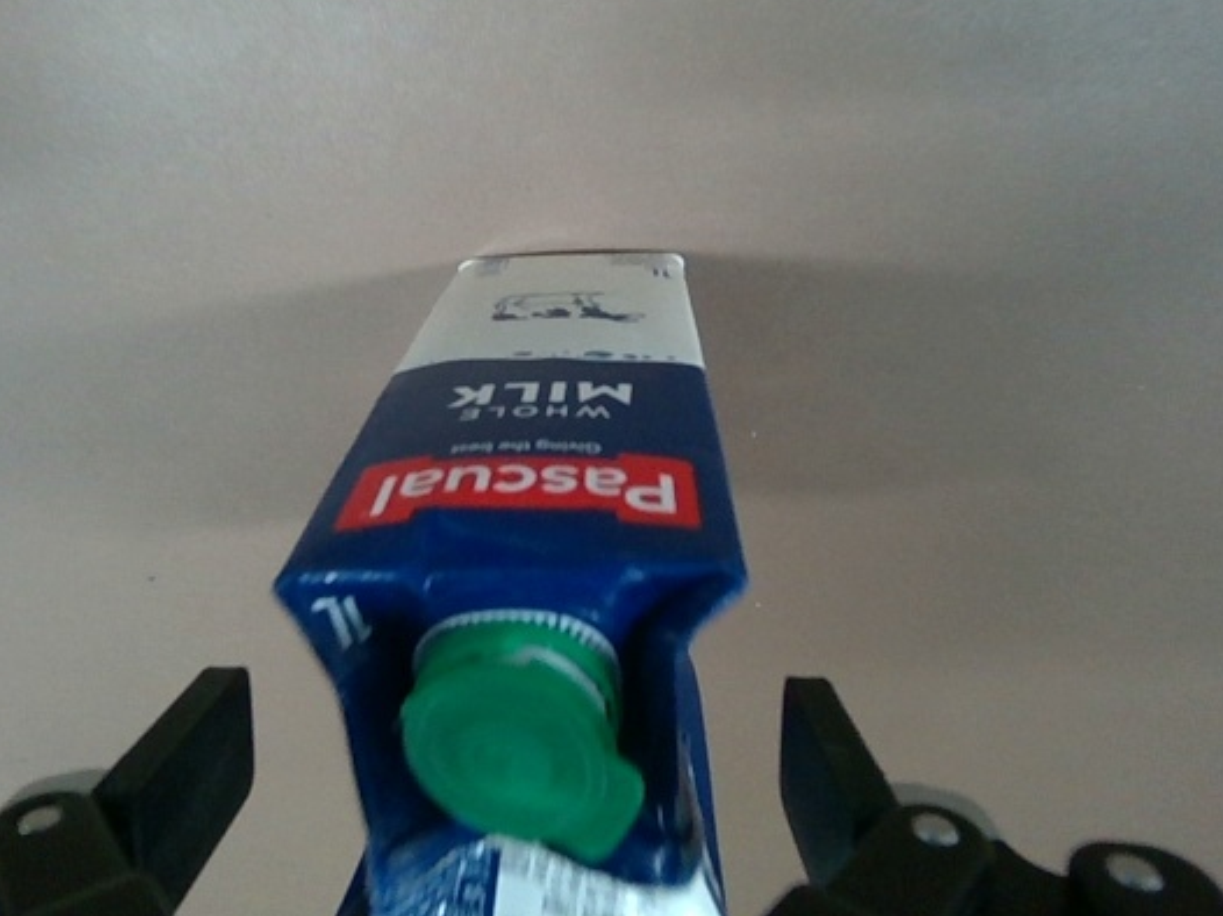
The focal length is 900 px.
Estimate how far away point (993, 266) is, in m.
0.29
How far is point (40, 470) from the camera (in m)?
0.33
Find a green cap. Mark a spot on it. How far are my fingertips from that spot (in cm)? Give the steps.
Where the fingertips would meet: at (518, 725), depth ~ 16.4 cm
Green cap: at (512, 705), depth ~ 11.8 cm
Ahead = object depth - fingertip depth = 11.8 - 16.4 = -4.6 cm
Right of the fingertips ~ 0.2 cm
Down from the fingertips ~ -2.0 cm
Distance = sqrt(ahead**2 + right**2 + down**2) = sqrt((-4.6)**2 + 0.2**2 + (-2.0)**2) = 5.0 cm
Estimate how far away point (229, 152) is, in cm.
28.6
